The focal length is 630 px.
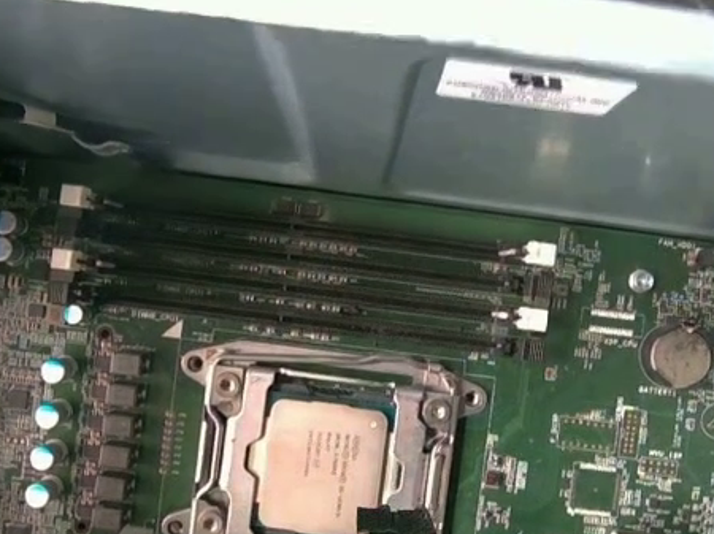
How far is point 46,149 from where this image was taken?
0.210 m

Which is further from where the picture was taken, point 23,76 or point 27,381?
point 27,381

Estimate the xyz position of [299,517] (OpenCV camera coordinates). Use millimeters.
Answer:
(-19, 83, 203)

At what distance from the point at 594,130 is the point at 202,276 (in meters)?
0.138

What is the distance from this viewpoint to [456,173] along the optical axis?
173 millimetres

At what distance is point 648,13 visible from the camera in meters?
0.066

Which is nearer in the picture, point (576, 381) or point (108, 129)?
point (108, 129)

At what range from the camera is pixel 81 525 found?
210mm

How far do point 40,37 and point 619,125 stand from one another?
11.2 cm

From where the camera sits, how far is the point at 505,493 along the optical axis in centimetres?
21.1

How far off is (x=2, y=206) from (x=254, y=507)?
0.443 ft

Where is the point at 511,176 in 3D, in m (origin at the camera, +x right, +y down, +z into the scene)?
(0.041, -0.024, 0.166)

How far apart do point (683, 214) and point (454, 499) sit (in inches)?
4.60

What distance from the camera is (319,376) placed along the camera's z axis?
0.207 meters

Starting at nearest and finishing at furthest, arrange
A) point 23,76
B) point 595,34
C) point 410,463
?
1. point 595,34
2. point 23,76
3. point 410,463

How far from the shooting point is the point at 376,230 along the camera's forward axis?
214 mm

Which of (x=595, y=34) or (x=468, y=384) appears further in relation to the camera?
(x=468, y=384)

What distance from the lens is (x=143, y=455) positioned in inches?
8.34

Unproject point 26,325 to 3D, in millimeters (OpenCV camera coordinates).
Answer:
(-114, 20, 215)

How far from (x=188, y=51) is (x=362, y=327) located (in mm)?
117

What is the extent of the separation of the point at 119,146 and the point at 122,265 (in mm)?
41

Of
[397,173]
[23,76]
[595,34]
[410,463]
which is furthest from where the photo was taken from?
[410,463]

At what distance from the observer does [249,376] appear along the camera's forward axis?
207 mm
